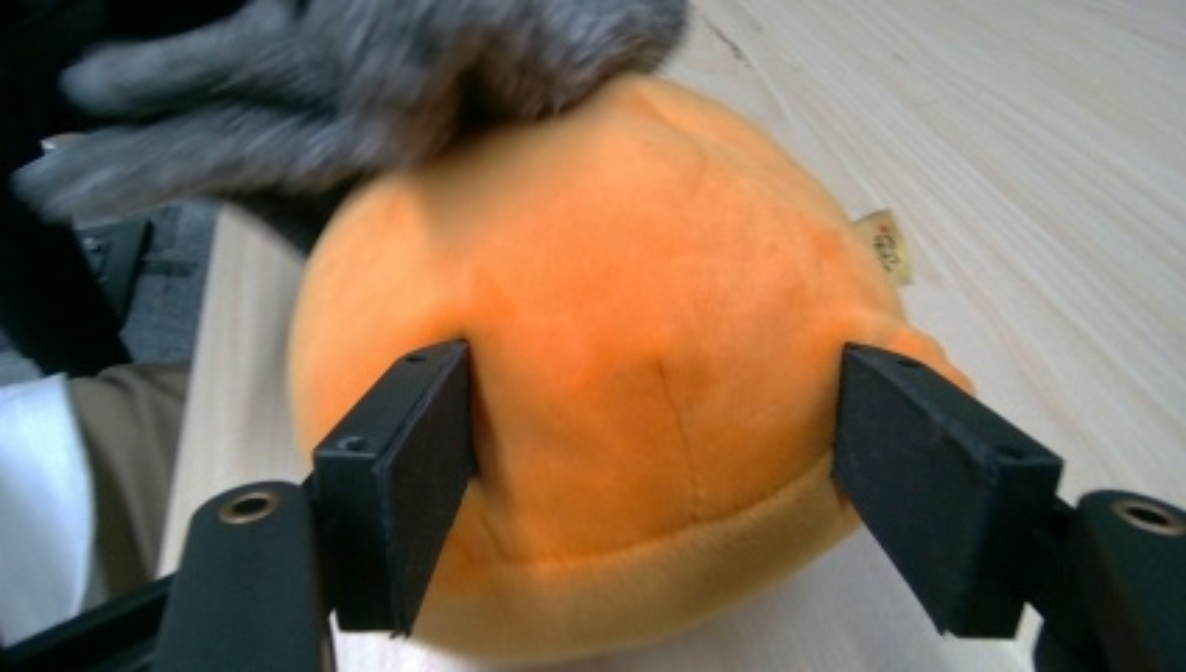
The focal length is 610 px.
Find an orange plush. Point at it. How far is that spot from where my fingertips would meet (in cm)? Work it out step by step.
Where the fingertips would meet: at (640, 371), depth ≈ 11.2 cm
Orange plush: at (616, 242), depth ≈ 9.3 cm
Ahead = object depth - fingertip depth = 9.3 - 11.2 = -1.9 cm
Right of the fingertips ≈ -0.5 cm
Down from the fingertips ≈ -2.1 cm
Distance = sqrt(ahead^2 + right^2 + down^2) = sqrt((-1.9)^2 + (-0.5)^2 + (-2.1)^2) = 2.9 cm
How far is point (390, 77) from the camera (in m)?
0.10
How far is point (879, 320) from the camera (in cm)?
10.0
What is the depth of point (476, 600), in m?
0.09
